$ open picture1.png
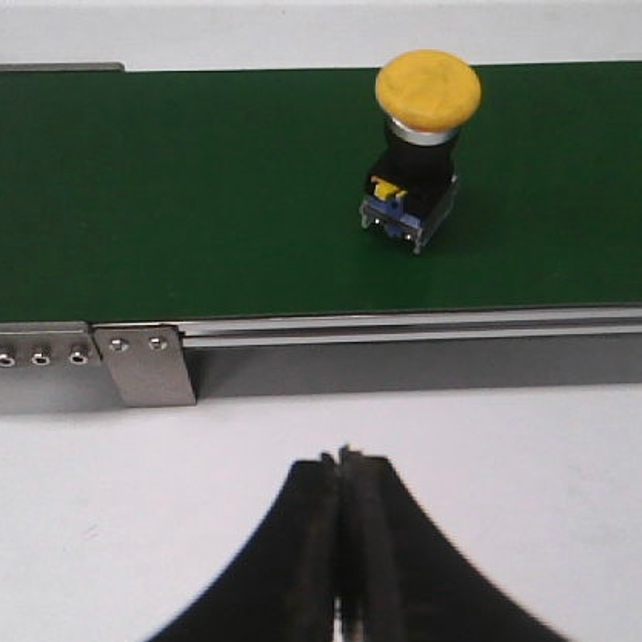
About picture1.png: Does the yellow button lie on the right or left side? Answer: right
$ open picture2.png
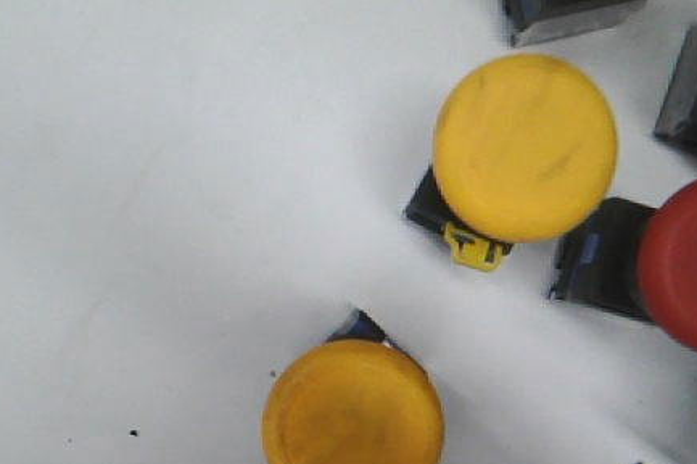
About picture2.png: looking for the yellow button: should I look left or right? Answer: right
